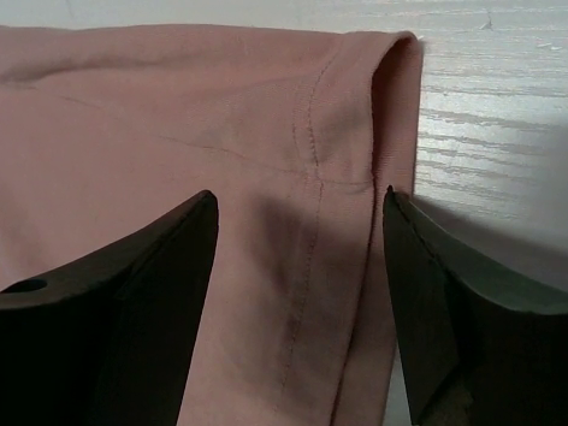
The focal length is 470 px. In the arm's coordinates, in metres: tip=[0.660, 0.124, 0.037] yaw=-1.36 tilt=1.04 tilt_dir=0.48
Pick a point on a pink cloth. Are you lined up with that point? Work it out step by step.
Pink cloth: pixel (75, 135)
Where the gripper would land if it went straight down: (319, 201)
Gap right in the image ≈ -0.121 m
Gap up in the image ≈ 0.028 m
Image right, in the arm's axes = (cos(yaw), sin(yaw)) = (cos(-1.36), sin(-1.36)) = (0.209, -0.978)
Image up, in the arm's axes = (-sin(yaw), cos(yaw)) = (0.978, 0.209)
Move = gap right * image right + gap up * image up = -0.121 * (0.209, -0.978) + 0.028 * (0.978, 0.209) = (0.002, 0.124) m
Goal = tip + move = (0.660, 0.124) + (0.002, 0.124) = (0.662, 0.248) m
Distance to move = sqrt(0.002^2 + 0.124^2) = 0.124 m
Lined up (within 0.02 m)? 0.124 >= 0.02, so no
